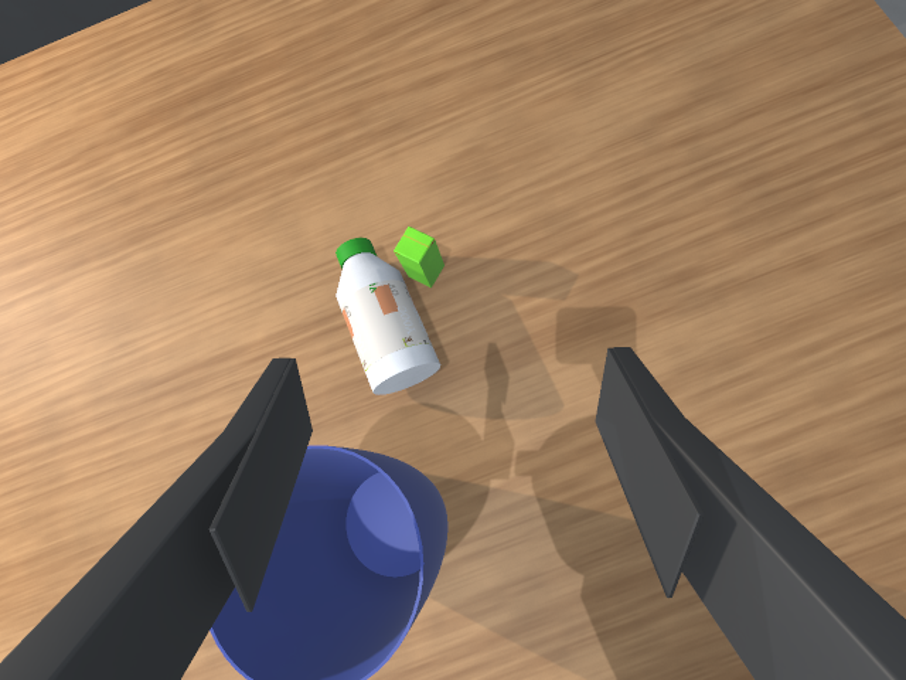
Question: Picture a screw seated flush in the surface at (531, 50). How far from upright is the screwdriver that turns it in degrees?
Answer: 0 deg.

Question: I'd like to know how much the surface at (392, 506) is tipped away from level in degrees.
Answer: 0 deg.

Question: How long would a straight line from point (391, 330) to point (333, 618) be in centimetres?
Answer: 17.8 cm.

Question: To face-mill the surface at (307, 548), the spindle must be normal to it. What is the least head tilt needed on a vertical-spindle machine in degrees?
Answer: 84 deg.

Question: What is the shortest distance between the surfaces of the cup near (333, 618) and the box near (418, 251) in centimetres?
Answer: 13.7 cm.

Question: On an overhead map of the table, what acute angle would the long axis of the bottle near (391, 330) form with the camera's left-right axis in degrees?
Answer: 67 deg.

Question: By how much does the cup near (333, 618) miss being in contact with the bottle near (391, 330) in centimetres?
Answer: 4.9 cm.

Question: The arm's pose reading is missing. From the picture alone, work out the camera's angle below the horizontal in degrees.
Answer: 74 deg.

